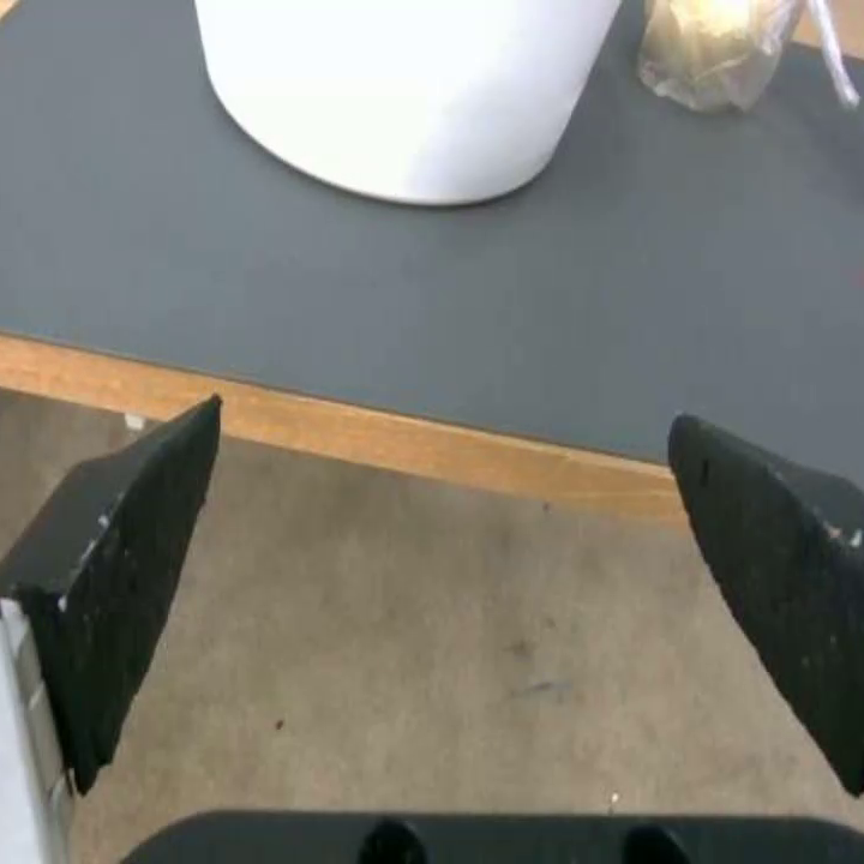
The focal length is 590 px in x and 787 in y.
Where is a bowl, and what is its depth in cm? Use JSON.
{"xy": [411, 99], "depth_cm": 22.3}
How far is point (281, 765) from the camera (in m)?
0.821
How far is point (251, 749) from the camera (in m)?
0.824
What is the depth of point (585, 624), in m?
1.020
